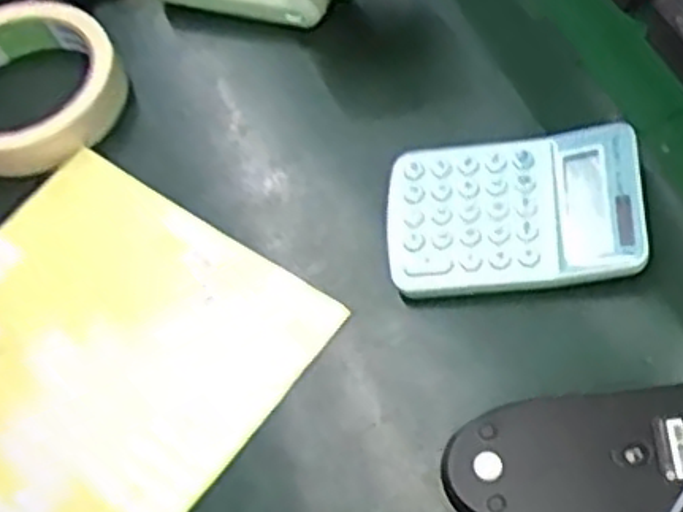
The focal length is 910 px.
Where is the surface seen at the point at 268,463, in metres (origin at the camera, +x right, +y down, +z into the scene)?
(-0.030, 0.088, 0.386)

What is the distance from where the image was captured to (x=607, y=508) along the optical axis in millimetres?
316

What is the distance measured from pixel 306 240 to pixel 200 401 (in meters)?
0.10

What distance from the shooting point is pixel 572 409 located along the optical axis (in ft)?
1.11

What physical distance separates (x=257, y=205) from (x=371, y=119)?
0.08 m

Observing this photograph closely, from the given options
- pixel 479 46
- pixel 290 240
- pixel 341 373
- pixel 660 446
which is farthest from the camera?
pixel 479 46

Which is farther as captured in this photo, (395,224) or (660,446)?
(395,224)

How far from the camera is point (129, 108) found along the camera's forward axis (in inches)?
19.98

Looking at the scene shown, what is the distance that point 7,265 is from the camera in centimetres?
46.9

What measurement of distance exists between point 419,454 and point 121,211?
19.4 cm

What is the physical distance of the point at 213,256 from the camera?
1.481 feet

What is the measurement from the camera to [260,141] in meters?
0.50

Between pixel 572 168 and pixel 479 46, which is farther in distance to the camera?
pixel 479 46

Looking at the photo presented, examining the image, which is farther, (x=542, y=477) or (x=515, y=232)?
(x=515, y=232)

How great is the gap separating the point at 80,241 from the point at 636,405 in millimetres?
278

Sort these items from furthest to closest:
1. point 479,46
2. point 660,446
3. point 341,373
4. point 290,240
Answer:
1. point 479,46
2. point 290,240
3. point 341,373
4. point 660,446

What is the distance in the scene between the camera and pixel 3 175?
49.4 centimetres

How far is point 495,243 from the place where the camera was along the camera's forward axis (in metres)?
0.41

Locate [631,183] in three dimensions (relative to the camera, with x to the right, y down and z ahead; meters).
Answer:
(0.132, -0.034, 0.406)

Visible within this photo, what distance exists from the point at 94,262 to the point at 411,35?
0.680 ft

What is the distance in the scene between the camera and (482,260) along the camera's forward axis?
0.41 metres

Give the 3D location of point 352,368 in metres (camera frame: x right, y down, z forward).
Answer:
(0.005, 0.050, 0.408)

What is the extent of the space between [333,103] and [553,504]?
0.873 feet
